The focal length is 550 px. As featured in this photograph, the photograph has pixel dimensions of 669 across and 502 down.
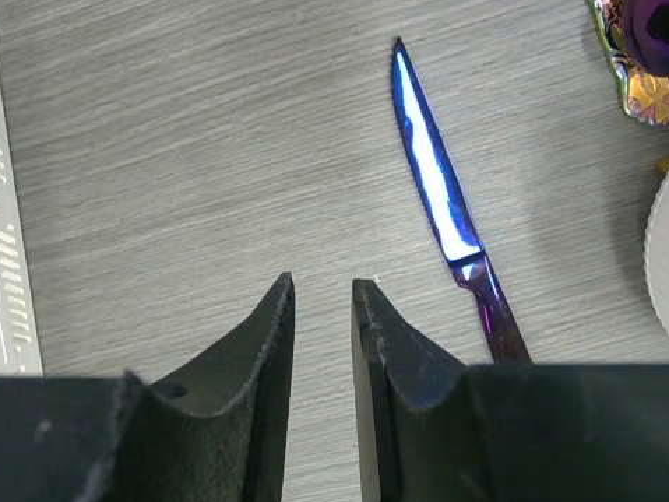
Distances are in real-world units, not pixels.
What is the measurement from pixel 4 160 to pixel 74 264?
0.187 ft

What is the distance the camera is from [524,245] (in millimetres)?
260

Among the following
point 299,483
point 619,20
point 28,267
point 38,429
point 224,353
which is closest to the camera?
point 38,429

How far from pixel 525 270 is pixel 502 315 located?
0.081 feet

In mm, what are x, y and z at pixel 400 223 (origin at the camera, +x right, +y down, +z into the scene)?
(31, -13, 258)

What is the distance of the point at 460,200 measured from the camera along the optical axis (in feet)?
0.824

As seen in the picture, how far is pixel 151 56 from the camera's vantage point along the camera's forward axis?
0.235m

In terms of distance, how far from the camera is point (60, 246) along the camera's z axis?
0.264 meters

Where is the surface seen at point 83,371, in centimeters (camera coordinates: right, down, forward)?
(-12.9, 6.2, 28.6)

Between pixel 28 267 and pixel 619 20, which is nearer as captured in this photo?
pixel 619 20

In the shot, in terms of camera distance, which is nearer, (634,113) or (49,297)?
(634,113)

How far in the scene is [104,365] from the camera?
28.4 centimetres

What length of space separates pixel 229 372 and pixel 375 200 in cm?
17.8

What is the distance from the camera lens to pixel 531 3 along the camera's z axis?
226 mm

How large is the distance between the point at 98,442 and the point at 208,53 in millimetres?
228

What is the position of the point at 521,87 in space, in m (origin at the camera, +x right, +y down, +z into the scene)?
(0.083, -0.072, 0.237)

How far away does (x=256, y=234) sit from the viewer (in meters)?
0.260

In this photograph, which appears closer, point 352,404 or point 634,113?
point 634,113

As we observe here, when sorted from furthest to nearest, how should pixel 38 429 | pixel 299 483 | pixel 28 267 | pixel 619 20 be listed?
pixel 299 483, pixel 28 267, pixel 619 20, pixel 38 429

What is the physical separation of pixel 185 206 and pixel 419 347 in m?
0.185

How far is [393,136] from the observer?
0.802ft

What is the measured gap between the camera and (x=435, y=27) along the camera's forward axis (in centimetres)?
22.9

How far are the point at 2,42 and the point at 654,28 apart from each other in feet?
0.895
